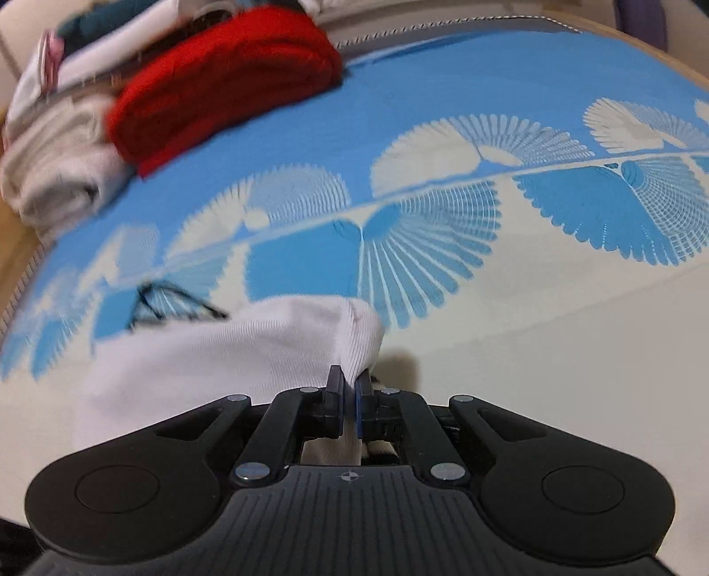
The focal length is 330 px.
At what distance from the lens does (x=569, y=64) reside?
0.40m

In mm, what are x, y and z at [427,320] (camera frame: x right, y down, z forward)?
(53, 16, 230)

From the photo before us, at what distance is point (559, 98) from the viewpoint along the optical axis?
0.34 m

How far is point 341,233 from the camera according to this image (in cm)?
31.3

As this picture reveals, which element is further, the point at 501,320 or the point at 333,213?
the point at 333,213

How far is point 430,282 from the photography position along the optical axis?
0.815ft

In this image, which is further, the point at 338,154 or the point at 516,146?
the point at 338,154

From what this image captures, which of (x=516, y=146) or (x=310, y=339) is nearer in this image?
(x=310, y=339)

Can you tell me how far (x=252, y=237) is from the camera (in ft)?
1.19

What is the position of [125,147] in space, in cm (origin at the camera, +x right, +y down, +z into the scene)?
(-55.9, -36.7, 60.9)

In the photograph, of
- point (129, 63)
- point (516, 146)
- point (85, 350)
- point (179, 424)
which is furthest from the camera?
point (129, 63)

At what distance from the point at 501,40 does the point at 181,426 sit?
0.87 metres

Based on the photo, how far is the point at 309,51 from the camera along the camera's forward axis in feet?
1.70

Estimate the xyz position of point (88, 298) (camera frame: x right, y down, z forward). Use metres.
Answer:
(-0.469, 0.003, 0.449)

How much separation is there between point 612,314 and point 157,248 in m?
0.55

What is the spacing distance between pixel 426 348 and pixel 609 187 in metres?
0.25

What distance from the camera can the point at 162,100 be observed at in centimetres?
53.4

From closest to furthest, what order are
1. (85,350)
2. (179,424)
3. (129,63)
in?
(179,424)
(85,350)
(129,63)

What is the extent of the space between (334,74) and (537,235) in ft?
1.92

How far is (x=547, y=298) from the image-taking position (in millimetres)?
206

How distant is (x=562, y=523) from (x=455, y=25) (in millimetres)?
1077

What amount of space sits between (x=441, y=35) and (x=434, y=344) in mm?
838

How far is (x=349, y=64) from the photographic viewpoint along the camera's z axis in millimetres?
655
